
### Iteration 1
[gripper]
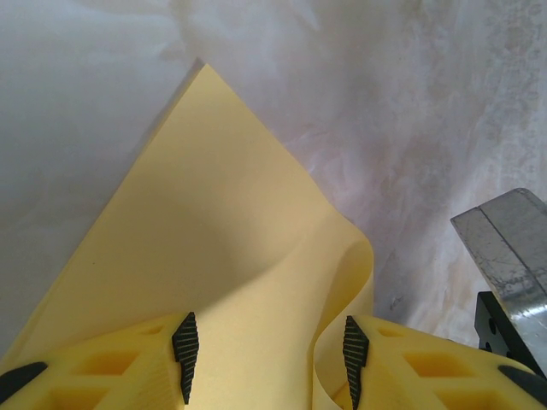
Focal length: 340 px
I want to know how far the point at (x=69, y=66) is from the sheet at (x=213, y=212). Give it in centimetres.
5.0 cm

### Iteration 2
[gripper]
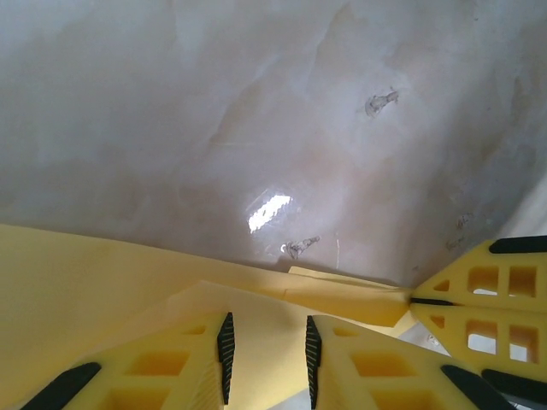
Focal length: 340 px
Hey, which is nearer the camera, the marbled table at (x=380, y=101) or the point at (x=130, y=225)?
the point at (x=130, y=225)

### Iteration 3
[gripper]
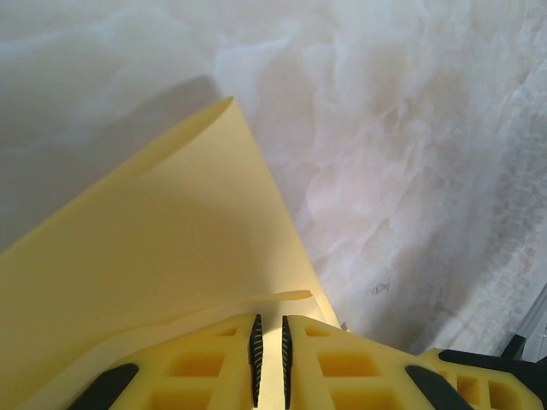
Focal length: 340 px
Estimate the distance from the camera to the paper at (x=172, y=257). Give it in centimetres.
7.0 cm
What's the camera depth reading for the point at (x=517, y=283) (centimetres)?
32.9 cm
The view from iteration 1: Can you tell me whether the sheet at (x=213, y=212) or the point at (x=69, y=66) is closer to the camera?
the point at (x=69, y=66)

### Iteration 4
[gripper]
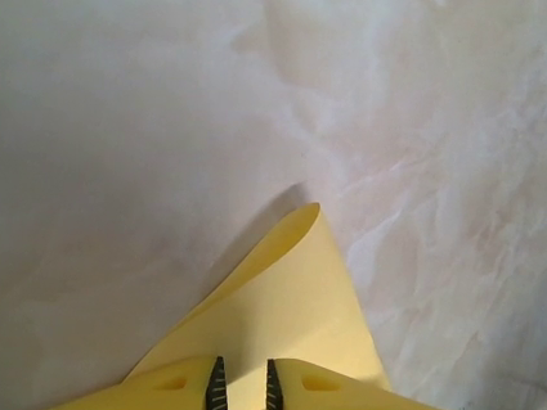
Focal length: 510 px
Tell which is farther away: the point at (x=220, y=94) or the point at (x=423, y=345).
the point at (x=423, y=345)
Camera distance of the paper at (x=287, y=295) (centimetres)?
9.9 cm
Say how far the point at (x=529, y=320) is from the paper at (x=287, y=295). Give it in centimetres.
16.1 cm
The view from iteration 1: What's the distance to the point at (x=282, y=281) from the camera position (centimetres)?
12.2 cm
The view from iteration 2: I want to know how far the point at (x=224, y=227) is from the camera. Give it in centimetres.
9.8 cm
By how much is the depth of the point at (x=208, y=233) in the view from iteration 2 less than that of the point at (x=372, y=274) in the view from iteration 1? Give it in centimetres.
6.4 cm
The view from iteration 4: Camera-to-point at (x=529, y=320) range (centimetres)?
21.8 cm
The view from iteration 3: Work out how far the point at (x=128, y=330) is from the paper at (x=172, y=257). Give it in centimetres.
1.7 cm
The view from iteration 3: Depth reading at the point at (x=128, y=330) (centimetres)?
6.7 cm
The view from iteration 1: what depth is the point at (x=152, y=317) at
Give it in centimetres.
8.9 cm
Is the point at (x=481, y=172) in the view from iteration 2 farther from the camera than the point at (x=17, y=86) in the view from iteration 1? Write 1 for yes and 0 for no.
1
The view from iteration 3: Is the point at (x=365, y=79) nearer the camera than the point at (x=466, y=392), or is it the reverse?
the point at (x=365, y=79)
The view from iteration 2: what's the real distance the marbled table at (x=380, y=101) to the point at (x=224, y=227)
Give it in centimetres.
6.5 cm
